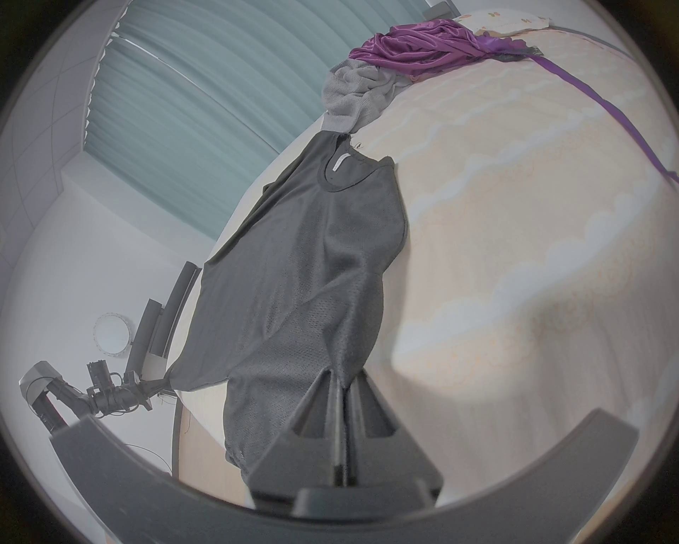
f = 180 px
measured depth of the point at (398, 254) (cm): 10.2
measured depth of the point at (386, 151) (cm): 17.5
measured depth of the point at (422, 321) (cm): 7.9
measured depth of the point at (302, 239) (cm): 18.4
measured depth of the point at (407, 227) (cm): 11.0
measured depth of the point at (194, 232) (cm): 203.8
